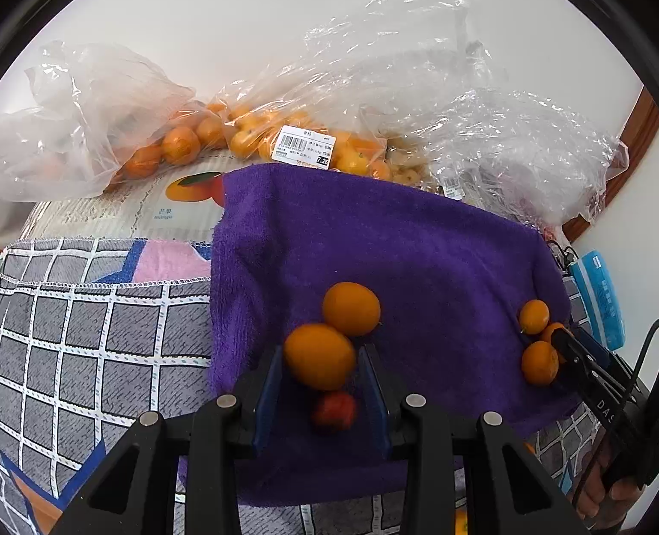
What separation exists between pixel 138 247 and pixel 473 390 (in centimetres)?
26.9

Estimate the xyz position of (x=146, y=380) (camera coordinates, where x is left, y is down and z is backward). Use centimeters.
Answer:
(10.5, 6.3, -11.3)

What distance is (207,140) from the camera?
22.8 cm

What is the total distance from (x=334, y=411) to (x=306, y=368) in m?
0.027

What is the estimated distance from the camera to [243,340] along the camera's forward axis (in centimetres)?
11.1

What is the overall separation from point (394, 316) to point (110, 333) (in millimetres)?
190

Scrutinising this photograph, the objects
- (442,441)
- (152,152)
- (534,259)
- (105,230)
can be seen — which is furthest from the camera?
(534,259)

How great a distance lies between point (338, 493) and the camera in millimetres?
82

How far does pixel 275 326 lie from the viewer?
139 millimetres

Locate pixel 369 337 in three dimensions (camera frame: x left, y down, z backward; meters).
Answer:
(-0.025, 0.044, -0.161)

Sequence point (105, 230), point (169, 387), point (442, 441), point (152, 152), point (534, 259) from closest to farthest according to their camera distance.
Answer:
point (442, 441), point (169, 387), point (105, 230), point (152, 152), point (534, 259)

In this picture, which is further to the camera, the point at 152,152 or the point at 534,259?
the point at 534,259

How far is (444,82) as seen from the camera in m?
0.210

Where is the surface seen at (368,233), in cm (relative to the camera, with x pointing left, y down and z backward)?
(-3.2, -2.7, -20.9)

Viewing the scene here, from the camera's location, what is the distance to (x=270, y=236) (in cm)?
15.5

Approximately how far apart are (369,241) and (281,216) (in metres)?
0.073

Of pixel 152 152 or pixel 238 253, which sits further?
pixel 152 152

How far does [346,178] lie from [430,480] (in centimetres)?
19.4

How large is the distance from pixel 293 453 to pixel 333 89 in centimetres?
28.1

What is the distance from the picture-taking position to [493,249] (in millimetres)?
249

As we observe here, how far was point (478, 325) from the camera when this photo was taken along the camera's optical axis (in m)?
0.192

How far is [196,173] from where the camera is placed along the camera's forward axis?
215 mm

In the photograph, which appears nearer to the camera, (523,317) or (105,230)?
(105,230)
